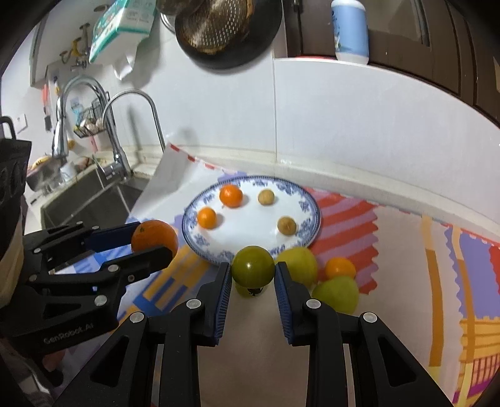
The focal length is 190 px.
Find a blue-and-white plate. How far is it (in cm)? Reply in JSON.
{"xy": [252, 224], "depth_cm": 29.5}
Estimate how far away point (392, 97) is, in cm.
19.4
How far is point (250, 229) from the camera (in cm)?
28.7
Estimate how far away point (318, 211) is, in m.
0.287
